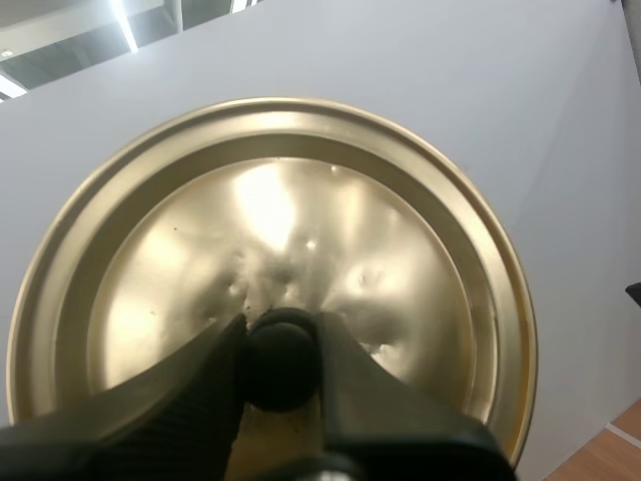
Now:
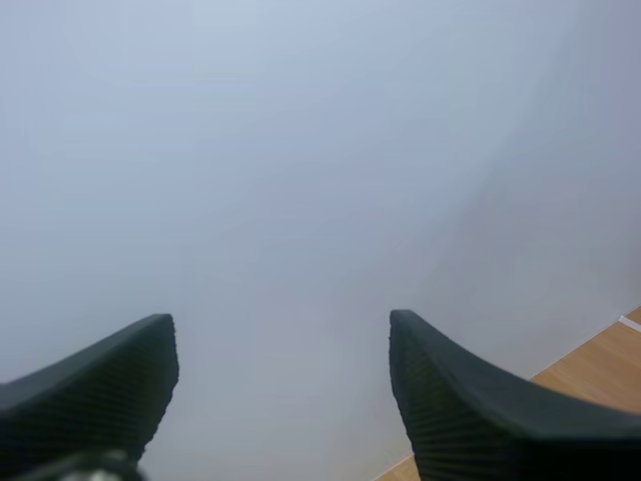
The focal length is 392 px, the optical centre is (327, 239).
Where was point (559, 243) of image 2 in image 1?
[539, 364]
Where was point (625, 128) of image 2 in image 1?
[579, 268]
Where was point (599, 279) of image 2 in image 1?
[581, 391]
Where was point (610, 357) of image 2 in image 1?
[602, 465]
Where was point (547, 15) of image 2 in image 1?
[503, 198]
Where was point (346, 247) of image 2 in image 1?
hidden
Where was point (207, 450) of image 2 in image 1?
out of view
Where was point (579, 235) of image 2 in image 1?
[556, 356]
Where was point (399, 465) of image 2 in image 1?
out of view
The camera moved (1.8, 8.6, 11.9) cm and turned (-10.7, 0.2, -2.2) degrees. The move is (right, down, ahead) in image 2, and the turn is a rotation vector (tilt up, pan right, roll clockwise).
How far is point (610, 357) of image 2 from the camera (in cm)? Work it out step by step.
In image 1: (602, 465)
Lens distortion: small
With the camera's turn undone = (602, 465) rotated by (10.7, -0.2, 2.2) degrees = (570, 385)
Disparity in x = 570 - 610 = -40 px
Pixels from centre = 570 - 327 = 243 px
Depth = (focal length * move right - pixels from centre * move ahead) / disparity = (392 * 1.8 - 243 * 11.9) / (-40) = (705.6 - 2891.7) / (-40) = -2186.1 / (-40) = 54.7 cm
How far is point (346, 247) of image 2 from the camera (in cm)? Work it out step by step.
In image 1: hidden, so can't triangulate
Depth: about 40.4 cm
